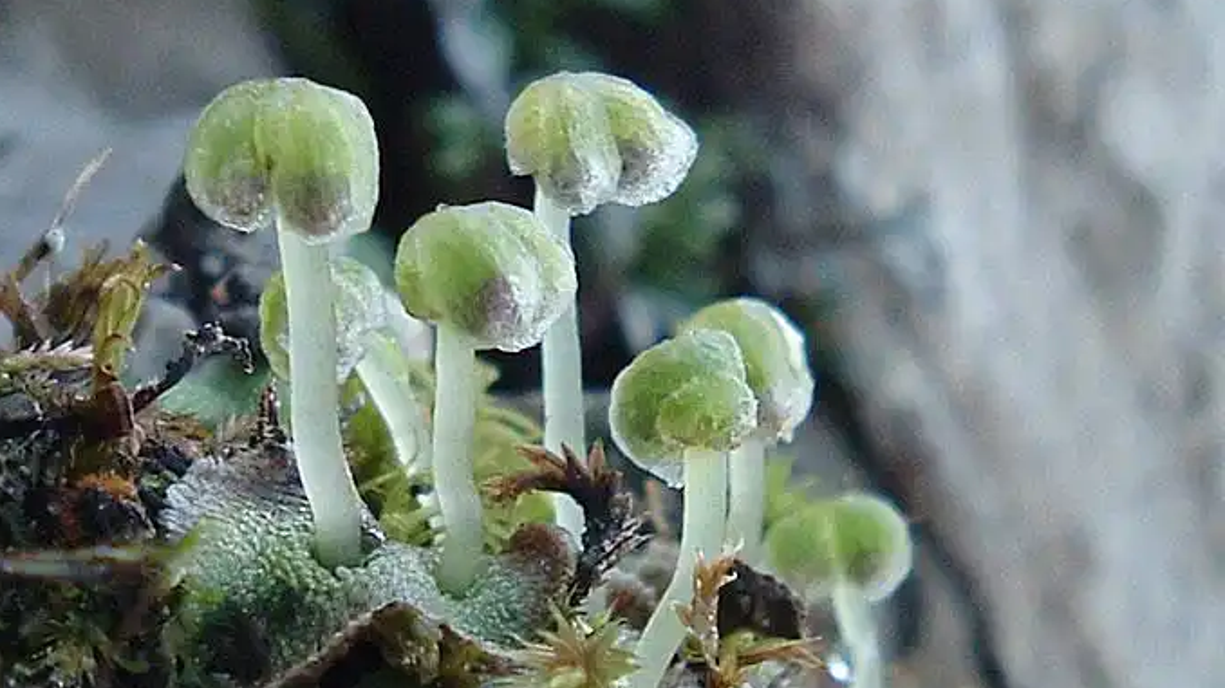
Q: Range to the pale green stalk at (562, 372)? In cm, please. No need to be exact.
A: About 4 cm from the camera.
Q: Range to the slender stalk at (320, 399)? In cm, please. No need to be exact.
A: About 4 cm from the camera.
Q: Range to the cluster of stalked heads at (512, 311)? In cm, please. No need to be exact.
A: About 4 cm from the camera.
